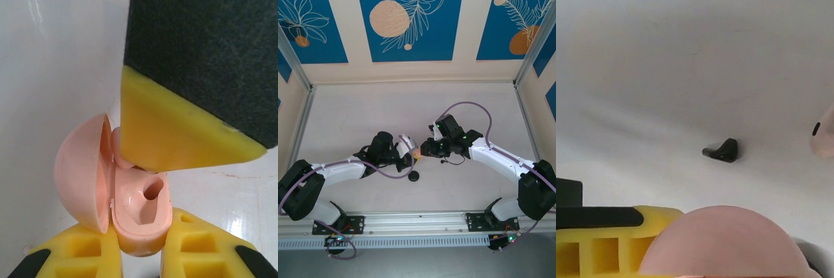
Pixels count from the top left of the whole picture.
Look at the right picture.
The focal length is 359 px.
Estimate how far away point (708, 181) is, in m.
0.26
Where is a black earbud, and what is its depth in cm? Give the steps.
Position in the image: (722, 150)
Edge pixels: (711, 158), (739, 147)
Size in the image = sqrt((739 - 711)**2 + (158 - 147)**2) = 30 px
Real size ~ 2.1 cm
Depth = focal length * real size / size in the image = 359 * 2.1 / 30 = 25.1 cm
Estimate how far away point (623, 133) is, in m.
0.32
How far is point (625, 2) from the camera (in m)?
0.30
